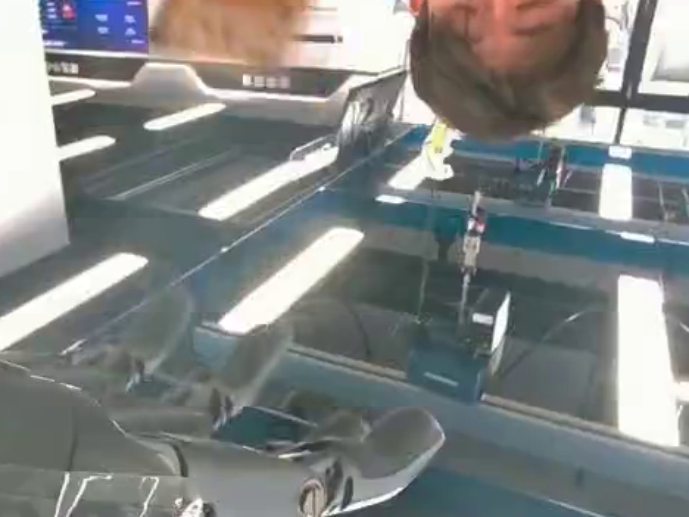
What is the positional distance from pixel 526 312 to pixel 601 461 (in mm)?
1261

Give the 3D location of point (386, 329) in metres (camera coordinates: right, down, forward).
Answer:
(0.210, 0.374, 3.393)

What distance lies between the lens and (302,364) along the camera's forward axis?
8.532 feet

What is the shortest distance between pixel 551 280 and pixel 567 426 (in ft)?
5.075

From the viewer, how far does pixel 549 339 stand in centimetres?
331.1

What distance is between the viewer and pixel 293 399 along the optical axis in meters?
2.665

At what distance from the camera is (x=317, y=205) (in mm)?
4091

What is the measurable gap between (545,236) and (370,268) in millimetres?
1039

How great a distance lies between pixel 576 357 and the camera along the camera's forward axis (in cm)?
322.4

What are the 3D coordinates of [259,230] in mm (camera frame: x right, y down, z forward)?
(-496, -160, 3658)

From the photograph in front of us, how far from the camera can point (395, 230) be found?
4132 mm

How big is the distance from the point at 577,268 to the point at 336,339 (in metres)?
1.506

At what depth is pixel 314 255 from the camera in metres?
3.570

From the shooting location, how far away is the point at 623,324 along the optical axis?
10.137ft

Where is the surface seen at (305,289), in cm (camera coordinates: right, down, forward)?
(-20.8, 16.0, 326.5)

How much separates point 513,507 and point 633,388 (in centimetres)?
85.4

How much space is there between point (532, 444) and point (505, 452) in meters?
0.117

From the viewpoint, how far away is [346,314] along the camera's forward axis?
3487 mm
